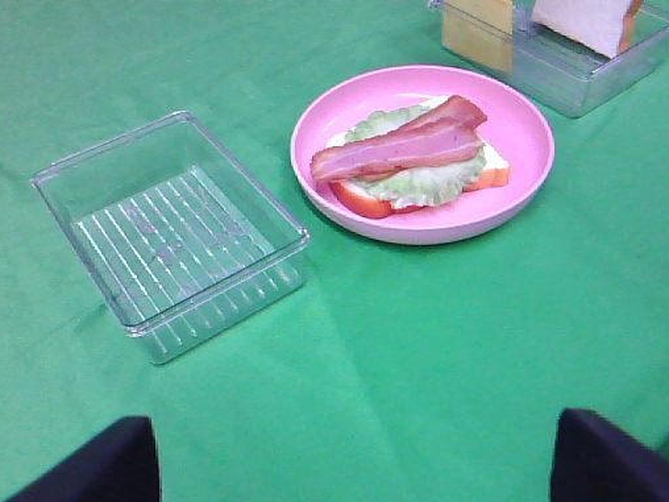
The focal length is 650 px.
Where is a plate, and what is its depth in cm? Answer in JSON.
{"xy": [515, 128], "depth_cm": 55.2}
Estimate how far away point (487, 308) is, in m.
0.449
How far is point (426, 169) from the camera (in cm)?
50.6
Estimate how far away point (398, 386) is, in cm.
41.3
